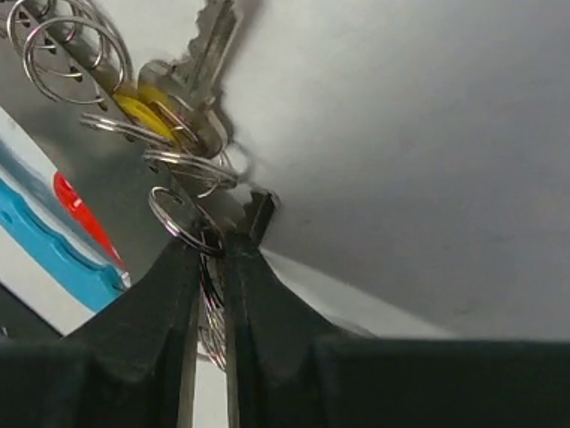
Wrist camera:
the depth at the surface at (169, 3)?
Close to 11.1 centimetres.
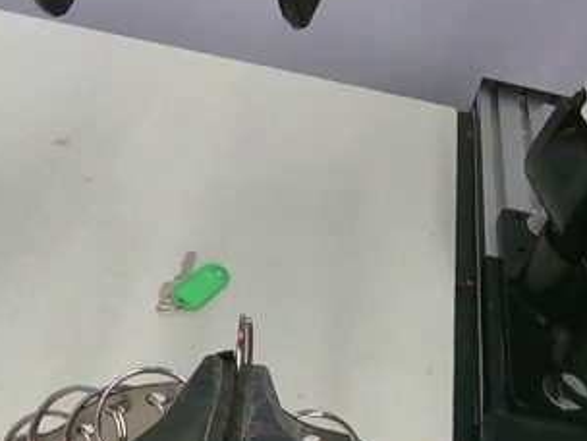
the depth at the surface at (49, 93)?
Close to 65.0 centimetres.
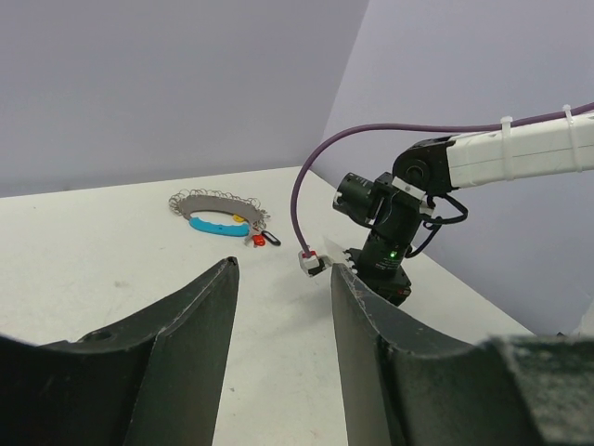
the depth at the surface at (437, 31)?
Close to 78.4 centimetres.
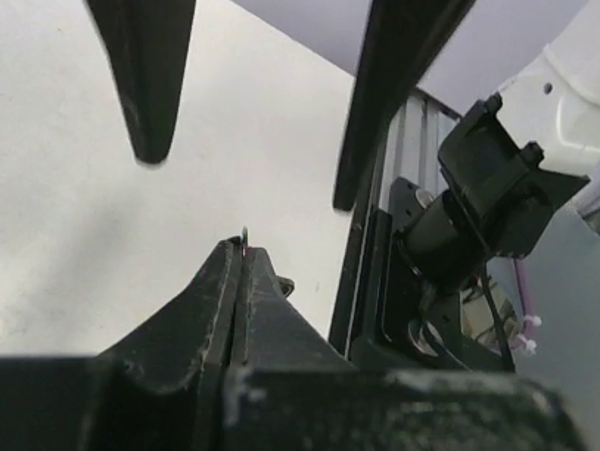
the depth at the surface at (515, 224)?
Close to 38.9 centimetres.
